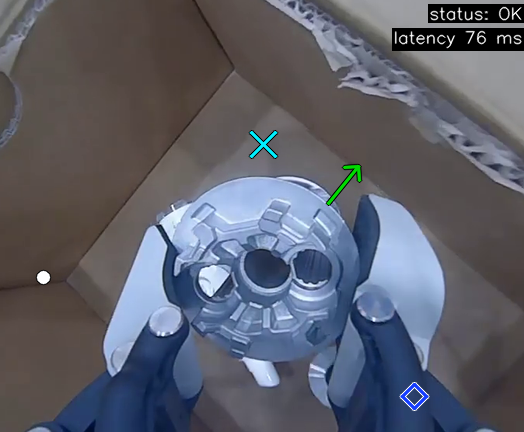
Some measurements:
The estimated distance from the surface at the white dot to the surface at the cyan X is 18.4 centimetres.
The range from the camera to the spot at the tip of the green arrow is 25.3 centimetres.
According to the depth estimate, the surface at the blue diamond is 6.9 centimetres from the camera.
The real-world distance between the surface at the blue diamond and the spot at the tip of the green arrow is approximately 20.0 centimetres.
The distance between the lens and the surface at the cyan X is 27.7 centimetres.
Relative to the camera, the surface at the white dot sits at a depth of 27.8 centimetres.
